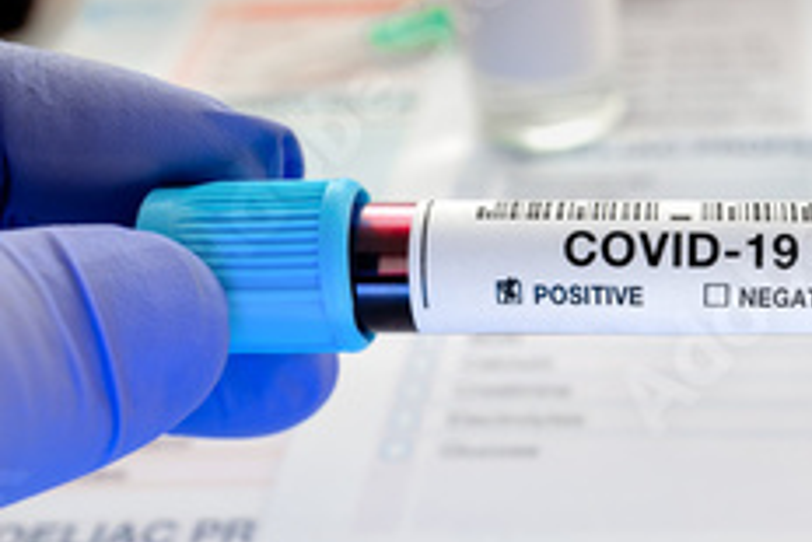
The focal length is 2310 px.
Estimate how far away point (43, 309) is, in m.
0.206
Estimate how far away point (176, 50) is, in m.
0.330
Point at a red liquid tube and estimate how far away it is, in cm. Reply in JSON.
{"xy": [593, 264], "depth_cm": 21.0}
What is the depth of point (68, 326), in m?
0.207
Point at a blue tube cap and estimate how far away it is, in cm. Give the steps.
Pixel: (271, 257)
Edge pixels: (155, 190), (369, 337)
Span in the image = sqrt((369 - 155)^2 + (337 - 190)^2) = 260 px
True span ≈ 2.4 cm
Depth = focal length * true span / span in the image = 2310 * 2.4 / 260 = 21.3 cm
